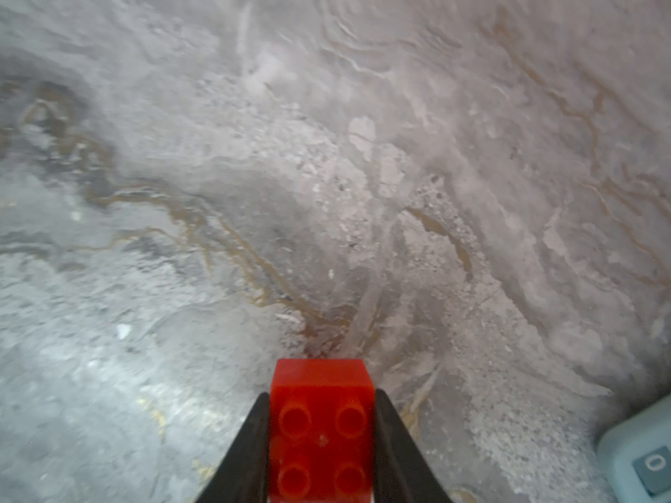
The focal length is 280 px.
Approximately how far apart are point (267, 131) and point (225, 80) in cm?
2.5

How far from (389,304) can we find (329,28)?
109mm

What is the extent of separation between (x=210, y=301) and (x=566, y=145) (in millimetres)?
162

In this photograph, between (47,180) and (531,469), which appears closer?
(47,180)

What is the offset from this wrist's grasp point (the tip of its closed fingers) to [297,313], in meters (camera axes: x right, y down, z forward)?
(-0.013, -0.026, 0.020)

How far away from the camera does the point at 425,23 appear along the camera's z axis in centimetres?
11.7

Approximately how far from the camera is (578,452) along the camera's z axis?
128mm

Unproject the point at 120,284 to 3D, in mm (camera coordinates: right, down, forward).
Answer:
(-86, 13, 109)

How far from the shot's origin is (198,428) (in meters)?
0.113

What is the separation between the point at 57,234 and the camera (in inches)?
4.20

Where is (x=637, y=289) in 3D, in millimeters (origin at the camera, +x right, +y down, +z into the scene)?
(131, 15, 128)

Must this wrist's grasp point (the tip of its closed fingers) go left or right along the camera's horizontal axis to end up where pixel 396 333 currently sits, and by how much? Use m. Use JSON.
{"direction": "right", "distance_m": 0.029}

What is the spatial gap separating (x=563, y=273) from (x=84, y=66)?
21.2 cm

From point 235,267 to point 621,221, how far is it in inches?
6.53

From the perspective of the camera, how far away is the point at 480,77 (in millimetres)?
120

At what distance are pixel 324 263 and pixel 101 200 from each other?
0.092m

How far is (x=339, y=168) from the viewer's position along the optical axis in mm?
116

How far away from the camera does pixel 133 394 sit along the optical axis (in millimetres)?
111

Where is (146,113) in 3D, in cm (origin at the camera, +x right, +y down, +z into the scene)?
(-7.5, -5.1, 10.8)

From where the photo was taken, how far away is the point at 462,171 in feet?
0.394

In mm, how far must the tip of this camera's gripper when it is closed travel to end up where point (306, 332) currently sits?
29

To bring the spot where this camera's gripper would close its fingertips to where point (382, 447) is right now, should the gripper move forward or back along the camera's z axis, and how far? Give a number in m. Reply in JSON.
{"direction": "back", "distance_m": 0.021}

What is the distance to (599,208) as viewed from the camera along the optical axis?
12.5cm
